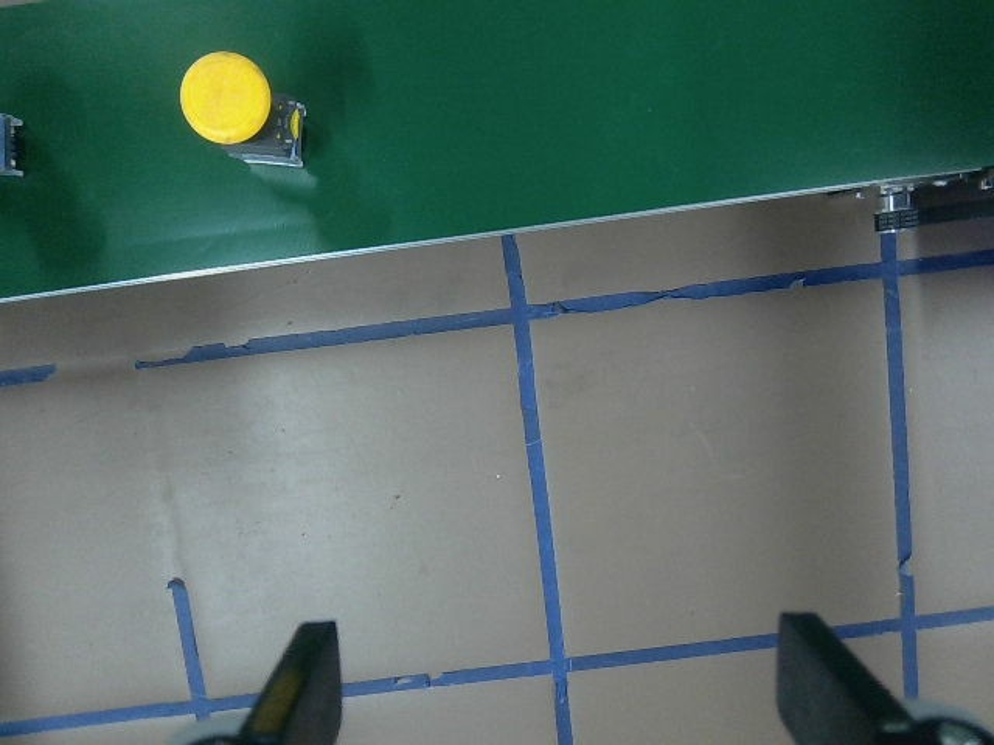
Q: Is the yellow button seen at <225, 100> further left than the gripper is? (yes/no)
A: Yes.
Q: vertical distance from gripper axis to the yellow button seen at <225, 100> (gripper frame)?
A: Up: 161 millimetres.
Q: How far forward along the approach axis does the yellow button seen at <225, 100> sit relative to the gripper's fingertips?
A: 182 millimetres.
